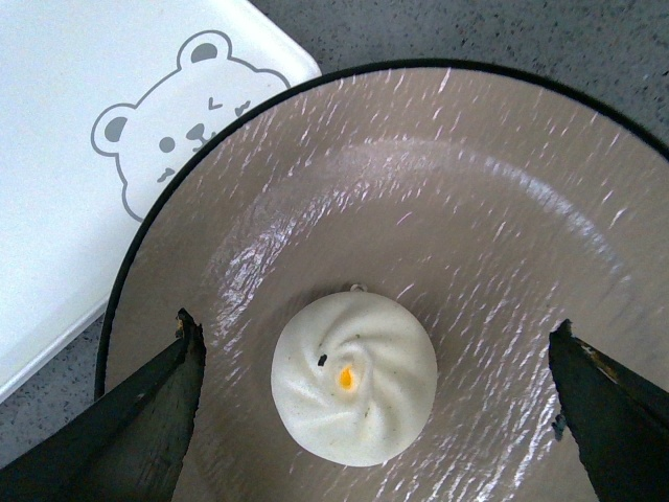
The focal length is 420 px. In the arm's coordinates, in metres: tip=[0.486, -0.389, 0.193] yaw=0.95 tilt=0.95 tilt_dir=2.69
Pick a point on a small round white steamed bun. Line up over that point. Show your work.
Small round white steamed bun: pixel (353, 365)
Spot straight below the gripper: (382, 364)
Error right in the image ≈ -0.009 m
Error up in the image ≈ -0.001 m
Image right, in the arm's axes = (cos(yaw), sin(yaw)) = (cos(0.95), sin(0.95)) = (0.582, 0.813)
Image up, in the arm's axes = (-sin(yaw), cos(yaw)) = (-0.813, 0.582)
Move = error right × image right + error up × image up = -0.009 × (0.582, 0.813) + (-0.001) × (-0.813, 0.582) = (-0.004, -0.008) m
Goal = tip + move = (0.486, -0.389) + (-0.004, -0.008) = (0.482, -0.397) m
Length of the move = √((-0.004)² + (-0.008)²) = 0.009 m
Lined up to begin with (within 0.02 m)? 0.009 < 0.02, so yes
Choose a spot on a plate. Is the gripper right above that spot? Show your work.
Plate: pixel (493, 201)
Spot straight below the gripper: (382, 364)
Error right in the image ≈ 0.043 m
Error up in the image ≈ 0.062 m
Image right, in the arm's axes = (cos(yaw), sin(yaw)) = (cos(0.95), sin(0.95)) = (0.582, 0.813)
Image up, in the arm's axes = (-sin(yaw), cos(yaw)) = (-0.813, 0.582)
Move = error right × image right + error up × image up = 0.043 × (0.582, 0.813) + 0.062 × (-0.813, 0.582) = (-0.025, 0.071) m
Goal = tip + move = (0.486, -0.389) + (-0.025, 0.071) = (0.461, -0.318) m
Length of the move = √((-0.025)² + 0.071²) = 0.075 m
Lined up (within 0.02 m)? 0.075 ≥ 0.02, so no
